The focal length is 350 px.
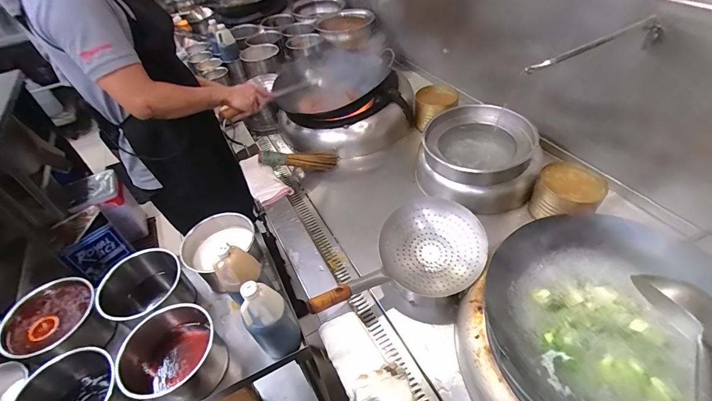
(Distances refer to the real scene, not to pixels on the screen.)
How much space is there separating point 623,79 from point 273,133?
1117mm

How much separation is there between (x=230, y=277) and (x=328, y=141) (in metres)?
0.687

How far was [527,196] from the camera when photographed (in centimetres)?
97.0

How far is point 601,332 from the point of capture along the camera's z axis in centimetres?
60.7

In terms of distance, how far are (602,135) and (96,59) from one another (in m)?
1.259

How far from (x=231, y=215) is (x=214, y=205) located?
344mm

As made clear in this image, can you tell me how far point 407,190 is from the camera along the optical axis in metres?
1.111

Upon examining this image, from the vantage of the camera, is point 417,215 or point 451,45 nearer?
point 417,215

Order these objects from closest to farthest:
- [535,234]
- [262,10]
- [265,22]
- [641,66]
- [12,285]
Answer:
[535,234]
[641,66]
[12,285]
[265,22]
[262,10]

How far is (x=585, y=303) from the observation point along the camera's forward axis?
64.9 centimetres

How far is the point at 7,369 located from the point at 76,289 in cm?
17.0

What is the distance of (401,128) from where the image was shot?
1.302 m

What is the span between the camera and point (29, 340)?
0.683 metres

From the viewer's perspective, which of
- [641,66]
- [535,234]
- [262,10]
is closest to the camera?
[535,234]

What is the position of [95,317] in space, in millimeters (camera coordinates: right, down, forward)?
(-536, 241, 712)

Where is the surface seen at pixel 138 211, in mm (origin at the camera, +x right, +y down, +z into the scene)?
(-1221, 63, 1944)

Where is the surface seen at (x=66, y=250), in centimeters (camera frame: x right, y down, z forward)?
(-121.4, 21.0, 145.6)

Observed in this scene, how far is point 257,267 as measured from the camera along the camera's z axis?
735mm

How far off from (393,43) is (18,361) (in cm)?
153.9

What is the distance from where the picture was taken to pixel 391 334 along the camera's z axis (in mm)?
820

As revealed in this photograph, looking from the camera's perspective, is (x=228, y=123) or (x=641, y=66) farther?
(x=228, y=123)

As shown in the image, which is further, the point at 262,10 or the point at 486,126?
the point at 262,10

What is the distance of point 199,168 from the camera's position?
3.439 feet
